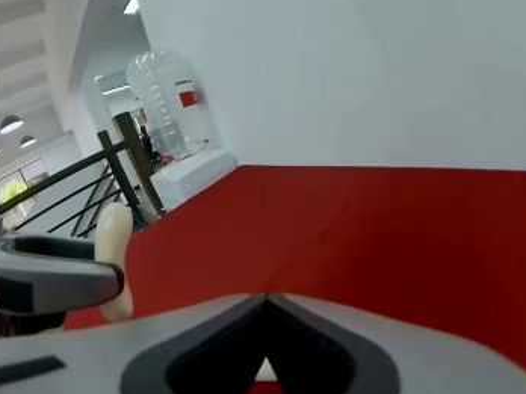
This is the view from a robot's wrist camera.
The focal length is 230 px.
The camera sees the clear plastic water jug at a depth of 31.5 inches.
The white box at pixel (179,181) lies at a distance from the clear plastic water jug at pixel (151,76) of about 17.0 inches.
